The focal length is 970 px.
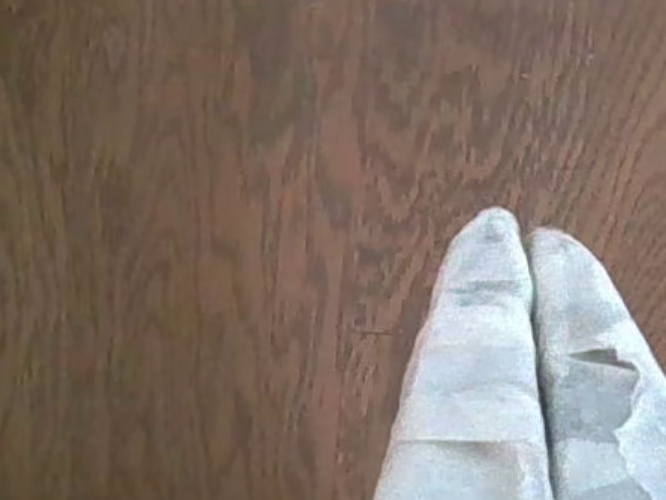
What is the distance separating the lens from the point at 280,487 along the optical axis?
562 millimetres

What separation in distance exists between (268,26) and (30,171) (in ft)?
0.526

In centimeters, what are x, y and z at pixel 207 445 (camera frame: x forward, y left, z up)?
(56.6, 7.1, -11.4)

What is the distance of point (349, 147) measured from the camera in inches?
22.11

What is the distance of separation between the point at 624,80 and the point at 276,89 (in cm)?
20.0

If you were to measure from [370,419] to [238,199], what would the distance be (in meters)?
0.148

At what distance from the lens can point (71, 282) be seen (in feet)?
1.885

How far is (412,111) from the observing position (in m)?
0.559

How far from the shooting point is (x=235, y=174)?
1.862ft

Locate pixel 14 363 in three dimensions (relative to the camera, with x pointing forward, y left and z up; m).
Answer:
(0.576, 0.182, -0.066)

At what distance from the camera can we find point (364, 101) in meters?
0.561

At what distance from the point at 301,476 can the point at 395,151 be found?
0.196 metres

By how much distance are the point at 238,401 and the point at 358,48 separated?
8.46 inches

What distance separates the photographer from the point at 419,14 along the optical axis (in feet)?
1.833

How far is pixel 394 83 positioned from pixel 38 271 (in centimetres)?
23.2

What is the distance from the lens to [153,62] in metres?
0.573

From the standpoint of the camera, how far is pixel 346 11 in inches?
22.16

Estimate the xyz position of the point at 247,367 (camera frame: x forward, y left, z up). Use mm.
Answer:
(565, 47, -69)
